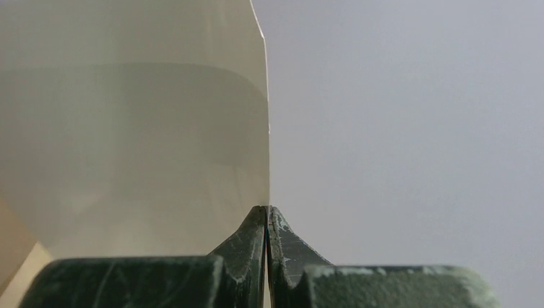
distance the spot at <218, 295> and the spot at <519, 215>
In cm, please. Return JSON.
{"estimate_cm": 65.2}

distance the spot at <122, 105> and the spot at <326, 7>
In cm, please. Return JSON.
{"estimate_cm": 43.2}

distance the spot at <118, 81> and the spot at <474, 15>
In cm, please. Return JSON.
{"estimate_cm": 55.8}

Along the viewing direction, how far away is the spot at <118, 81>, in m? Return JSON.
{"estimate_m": 0.194}

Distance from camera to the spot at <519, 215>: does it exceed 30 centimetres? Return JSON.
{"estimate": true}

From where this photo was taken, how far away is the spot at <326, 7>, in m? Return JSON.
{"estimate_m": 0.523}

